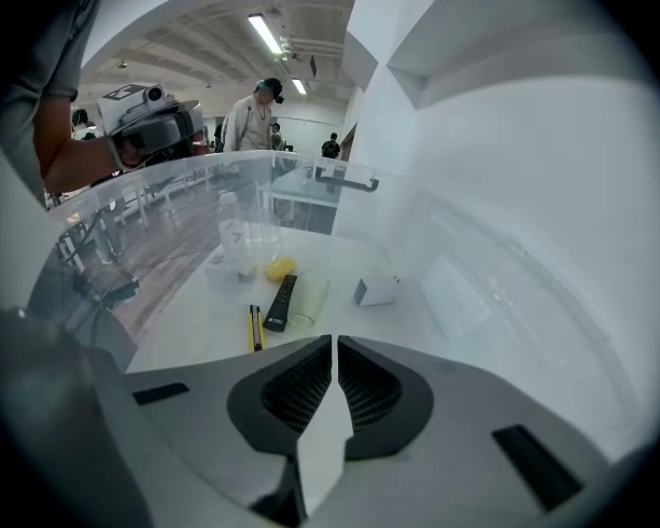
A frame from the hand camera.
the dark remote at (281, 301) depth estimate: 13.1 in
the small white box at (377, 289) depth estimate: 14.0 in
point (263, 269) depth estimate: 16.7 in
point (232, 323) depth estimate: 11.4 in
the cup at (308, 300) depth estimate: 12.2 in
